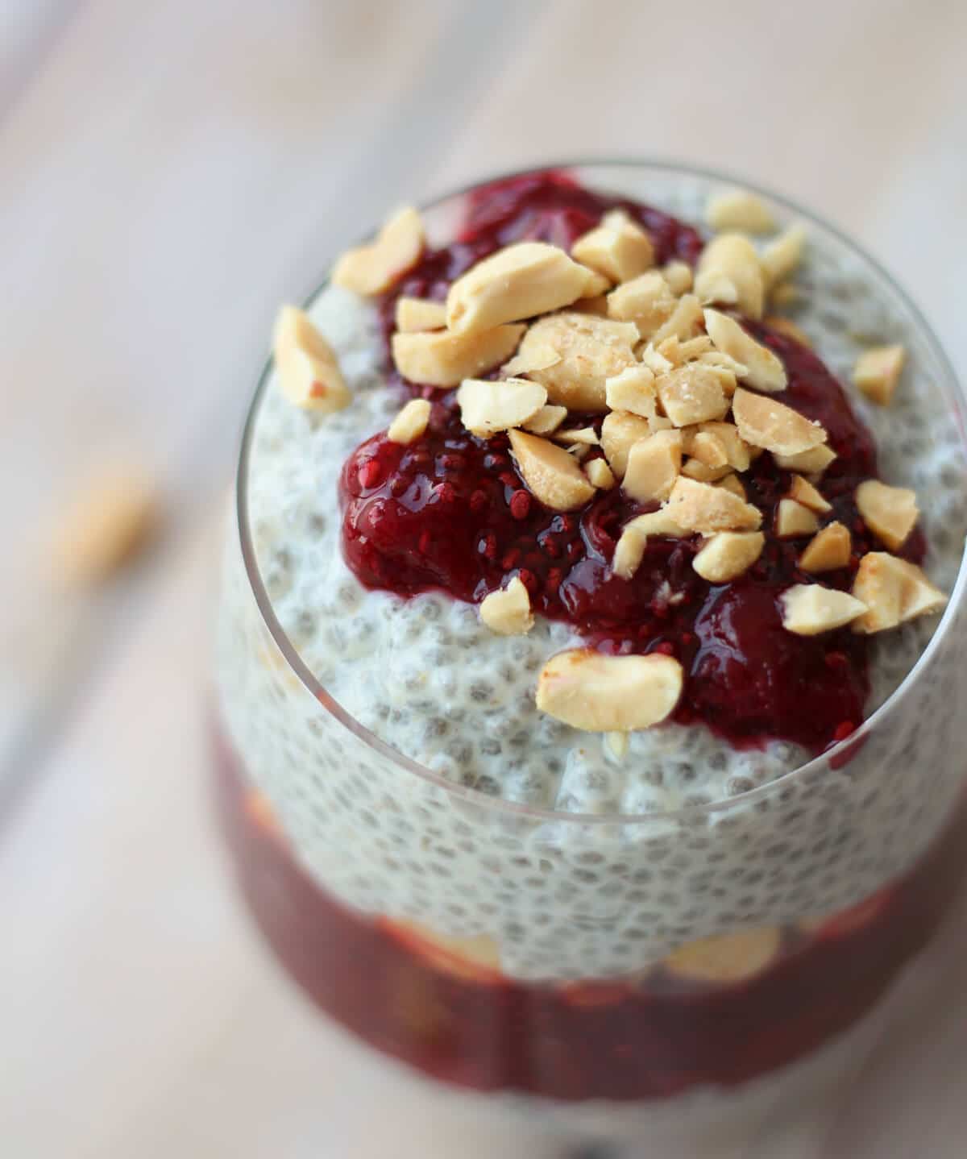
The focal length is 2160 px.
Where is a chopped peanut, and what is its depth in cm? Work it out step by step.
Location: (609, 690)
Edge pixels: (537, 690), (681, 690)
Apparent size = 681 - 537 = 144 px
Actual size ~ 1.4 cm
Depth = focal length * actual size / apparent size = 2160 * 1.4 / 144 = 21.0 cm
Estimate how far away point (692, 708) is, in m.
0.214
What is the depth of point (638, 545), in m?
0.216
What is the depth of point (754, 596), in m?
0.216
